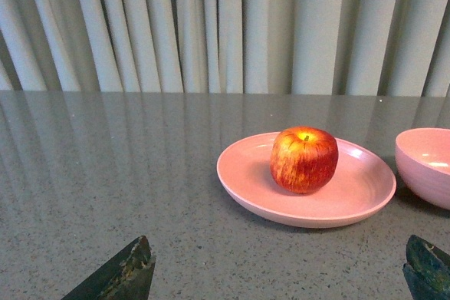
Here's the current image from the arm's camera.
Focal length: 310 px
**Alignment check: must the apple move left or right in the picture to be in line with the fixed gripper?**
Left

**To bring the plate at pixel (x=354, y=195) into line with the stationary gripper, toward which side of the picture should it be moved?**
Left

